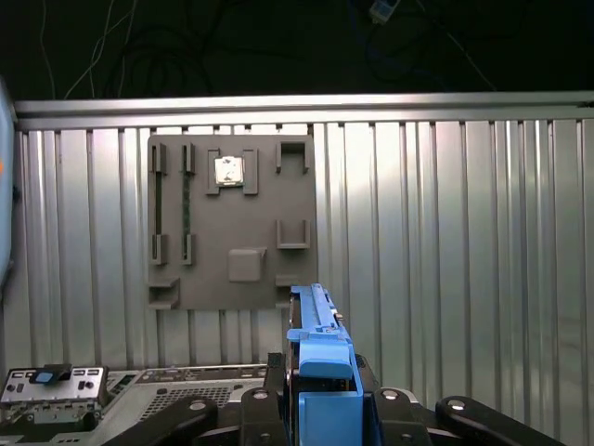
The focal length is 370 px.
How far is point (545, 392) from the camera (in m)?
0.49
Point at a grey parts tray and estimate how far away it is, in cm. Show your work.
Pixel: (234, 239)
Endpoints: (232, 136), (232, 308)
Size in the image = 308 - 136 = 172 px
Physical size ≈ 21.6 cm
Depth = focal length · physical size / size in the image = 370 · 21.6 / 172 = 46.5 cm
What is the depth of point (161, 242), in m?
0.44
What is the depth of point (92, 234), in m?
0.46
